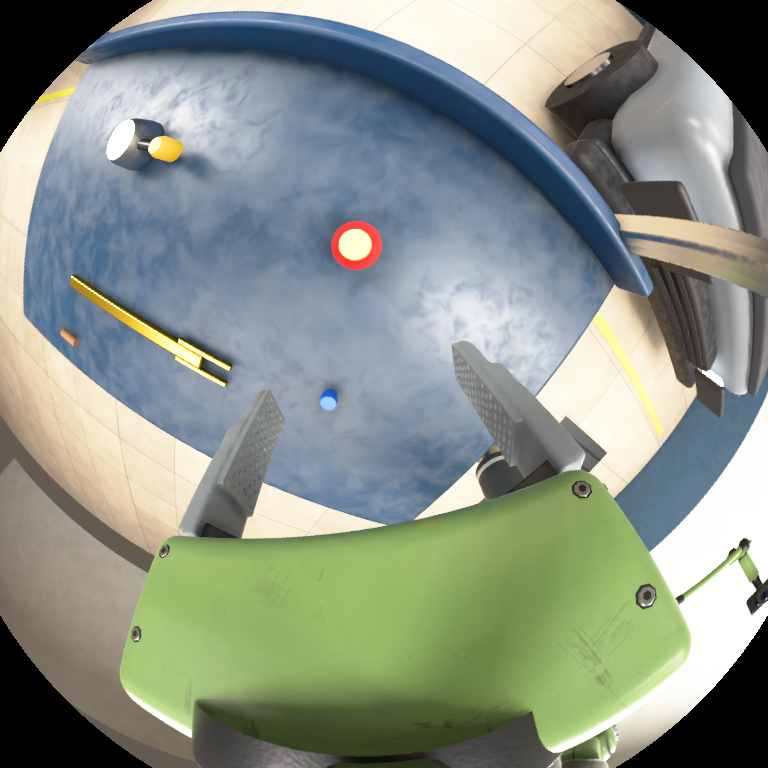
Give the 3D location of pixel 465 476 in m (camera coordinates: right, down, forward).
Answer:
(0.551, 0.626, 1.700)

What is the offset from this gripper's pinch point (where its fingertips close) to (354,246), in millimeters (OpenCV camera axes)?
(-12, -112, 55)

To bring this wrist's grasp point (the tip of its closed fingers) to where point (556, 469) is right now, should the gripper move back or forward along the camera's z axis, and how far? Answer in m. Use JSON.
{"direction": "back", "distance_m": 0.086}

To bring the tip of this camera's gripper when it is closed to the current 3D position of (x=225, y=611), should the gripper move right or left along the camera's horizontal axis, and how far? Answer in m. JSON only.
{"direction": "left", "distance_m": 0.017}

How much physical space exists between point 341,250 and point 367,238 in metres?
0.023

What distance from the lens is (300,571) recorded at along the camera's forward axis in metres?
0.038

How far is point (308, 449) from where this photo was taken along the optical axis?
39.5 cm

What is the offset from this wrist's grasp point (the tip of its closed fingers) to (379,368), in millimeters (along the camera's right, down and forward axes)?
(6, -19, 191)

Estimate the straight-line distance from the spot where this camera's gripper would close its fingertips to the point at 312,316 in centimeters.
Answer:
18.7

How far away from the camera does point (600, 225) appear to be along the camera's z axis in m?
0.197

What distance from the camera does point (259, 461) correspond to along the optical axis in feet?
0.366

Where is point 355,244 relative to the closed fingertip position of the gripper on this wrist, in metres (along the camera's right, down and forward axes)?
(-0.011, -0.114, 0.054)

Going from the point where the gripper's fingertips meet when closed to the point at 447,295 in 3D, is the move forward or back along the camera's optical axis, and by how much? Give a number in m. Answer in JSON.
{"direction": "forward", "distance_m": 0.151}

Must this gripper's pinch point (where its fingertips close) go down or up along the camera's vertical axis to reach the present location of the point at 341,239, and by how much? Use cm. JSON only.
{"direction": "up", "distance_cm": 11.7}

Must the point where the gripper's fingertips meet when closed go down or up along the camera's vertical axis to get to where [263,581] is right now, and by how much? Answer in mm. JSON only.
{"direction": "down", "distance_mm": 36}

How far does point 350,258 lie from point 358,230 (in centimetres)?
2.5

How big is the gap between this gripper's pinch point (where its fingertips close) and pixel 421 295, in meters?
0.189

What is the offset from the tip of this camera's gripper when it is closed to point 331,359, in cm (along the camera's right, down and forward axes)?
(-5.3, -3.0, 18.2)

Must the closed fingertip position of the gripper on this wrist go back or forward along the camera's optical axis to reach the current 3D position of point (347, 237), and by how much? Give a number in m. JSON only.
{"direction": "forward", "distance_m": 0.051}

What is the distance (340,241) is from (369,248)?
2.5 cm
